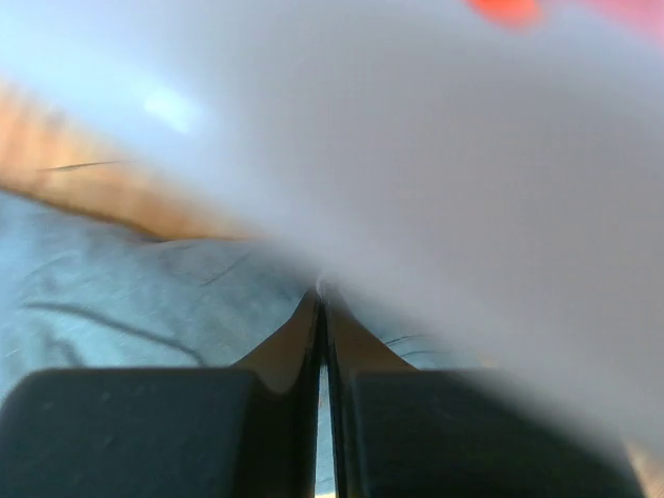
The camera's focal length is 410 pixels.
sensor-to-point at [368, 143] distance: 16.9 centimetres
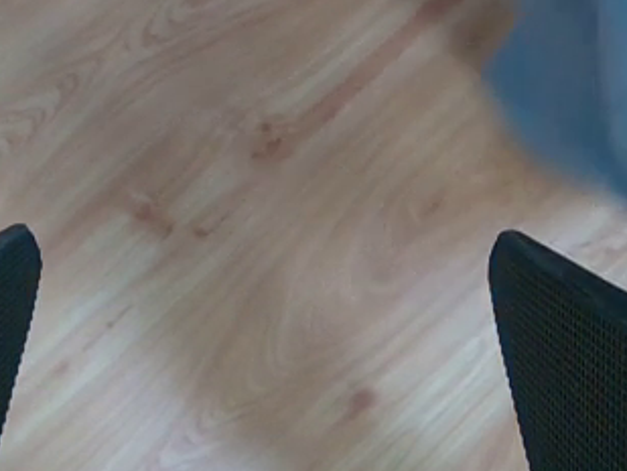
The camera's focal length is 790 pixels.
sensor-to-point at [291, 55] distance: 50.3 centimetres
